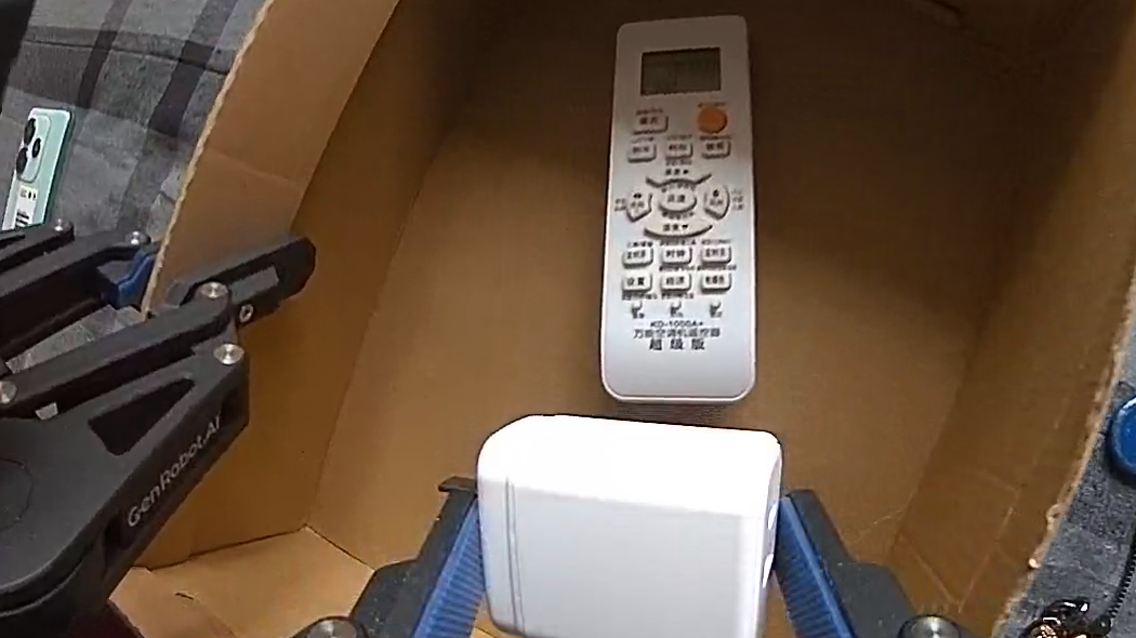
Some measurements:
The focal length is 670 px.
**Question:** I'm wondering how far the white remote control at pixel column 679, row 225 is from the white charger block at pixel column 625, row 542.
(a) 4.9 inches
(b) 2.6 inches
**Answer:** (a) 4.9 inches

**Question:** I'm trying to tell which is farther from the camera, the white charger block at pixel column 625, row 542 or the white remote control at pixel column 679, row 225.
(a) the white charger block
(b) the white remote control
**Answer:** (b) the white remote control

**Question:** I'd like to know the width of the white remote control at pixel column 679, row 225.
(a) 1.8 inches
(b) 0.9 inches
**Answer:** (a) 1.8 inches

